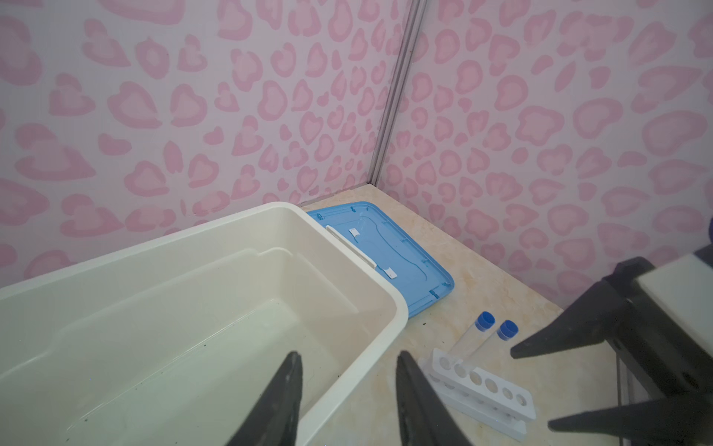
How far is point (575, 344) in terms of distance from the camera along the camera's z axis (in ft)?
0.604

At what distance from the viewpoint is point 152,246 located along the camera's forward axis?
258mm

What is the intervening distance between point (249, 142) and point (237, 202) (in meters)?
0.130

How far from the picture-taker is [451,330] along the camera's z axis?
0.465 meters

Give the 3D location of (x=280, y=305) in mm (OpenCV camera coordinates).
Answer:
(-113, 133, 427)

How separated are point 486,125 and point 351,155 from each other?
377 mm

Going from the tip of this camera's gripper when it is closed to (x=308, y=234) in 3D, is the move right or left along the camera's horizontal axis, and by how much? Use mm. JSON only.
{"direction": "left", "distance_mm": 52}

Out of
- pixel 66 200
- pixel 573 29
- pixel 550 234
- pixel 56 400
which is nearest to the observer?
pixel 56 400

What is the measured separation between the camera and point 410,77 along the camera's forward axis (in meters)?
0.734

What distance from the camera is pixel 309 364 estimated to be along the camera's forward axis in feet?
1.193

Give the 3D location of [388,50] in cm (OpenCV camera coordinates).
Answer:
(11.4, -43.6, 67.5)

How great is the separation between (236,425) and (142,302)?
6.79 inches

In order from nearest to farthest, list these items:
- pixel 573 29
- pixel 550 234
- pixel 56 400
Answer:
pixel 56 400
pixel 573 29
pixel 550 234

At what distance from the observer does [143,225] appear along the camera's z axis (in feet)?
1.487

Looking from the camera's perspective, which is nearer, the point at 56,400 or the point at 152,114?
the point at 56,400

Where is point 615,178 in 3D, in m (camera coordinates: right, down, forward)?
(0.552, -0.085, 0.508)

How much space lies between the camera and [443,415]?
0.063 metres

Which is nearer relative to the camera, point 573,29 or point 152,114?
point 152,114

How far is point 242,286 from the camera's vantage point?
1.216ft

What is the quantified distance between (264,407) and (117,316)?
293 millimetres

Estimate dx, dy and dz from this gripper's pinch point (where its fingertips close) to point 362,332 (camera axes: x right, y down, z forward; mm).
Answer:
(21, 78, 221)

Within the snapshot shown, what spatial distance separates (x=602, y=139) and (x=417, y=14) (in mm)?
508

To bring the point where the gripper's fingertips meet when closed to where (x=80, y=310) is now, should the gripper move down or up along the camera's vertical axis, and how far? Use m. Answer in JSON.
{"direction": "down", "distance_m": 0.026}

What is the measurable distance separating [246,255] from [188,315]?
3.87 inches

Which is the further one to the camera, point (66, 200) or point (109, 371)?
point (66, 200)

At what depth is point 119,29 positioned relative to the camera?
32.4 cm

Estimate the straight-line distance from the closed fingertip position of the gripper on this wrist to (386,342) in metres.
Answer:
0.148
